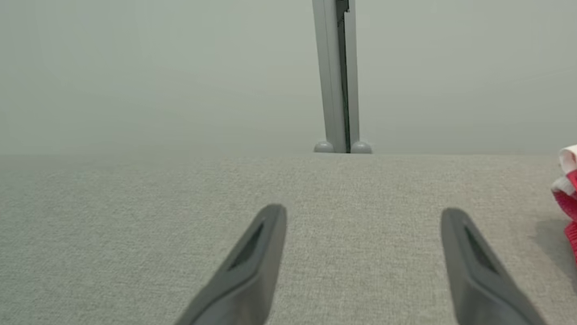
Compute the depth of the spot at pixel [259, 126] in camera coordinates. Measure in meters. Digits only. 0.776
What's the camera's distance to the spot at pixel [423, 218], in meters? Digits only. 0.300
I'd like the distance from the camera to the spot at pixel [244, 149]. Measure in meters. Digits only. 0.806
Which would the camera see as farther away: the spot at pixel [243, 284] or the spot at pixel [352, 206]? spot at pixel [352, 206]
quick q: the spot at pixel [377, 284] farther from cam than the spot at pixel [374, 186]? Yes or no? no
